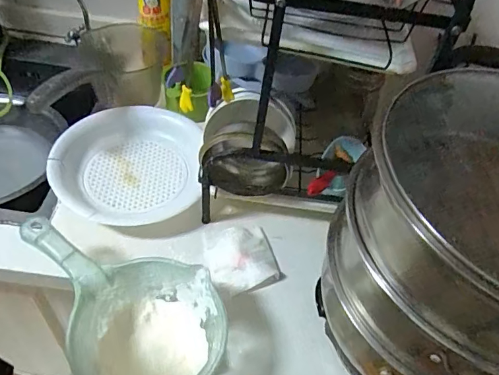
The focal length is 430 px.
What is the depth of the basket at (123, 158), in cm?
66.1
